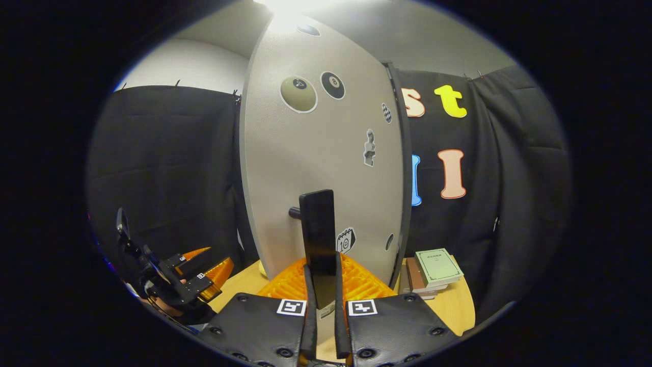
Query: Is the spot at (440,197) nearer to the camera than the spot at (290,295), or the other way round?
Result: I'd say the spot at (290,295).
Query: how much deeper in the frame is the spot at (424,99) than the spot at (319,243)
Measure in mm. A rough figure will do.
Result: Just about 565 millimeters.
Query: At which pixel can you see a door, and how far away, in mm? Not visible? Then just say 'skip'.
Result: (321,152), 153 millimeters
